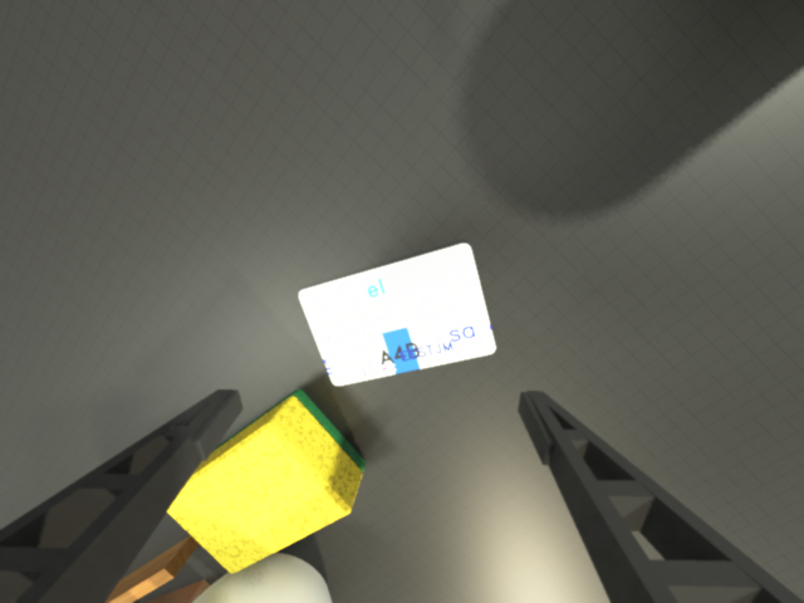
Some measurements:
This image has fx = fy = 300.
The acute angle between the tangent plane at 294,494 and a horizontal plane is 0 deg.
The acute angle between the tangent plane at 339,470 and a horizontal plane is 90 deg.
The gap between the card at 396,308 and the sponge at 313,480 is 0.7 inches.
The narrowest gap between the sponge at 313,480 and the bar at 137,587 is 2.3 inches.
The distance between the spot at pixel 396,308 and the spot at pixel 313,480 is 3.5 inches.
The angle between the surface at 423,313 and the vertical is 90 deg.
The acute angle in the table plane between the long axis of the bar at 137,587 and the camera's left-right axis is 39 deg.
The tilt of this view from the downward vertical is 17 deg.
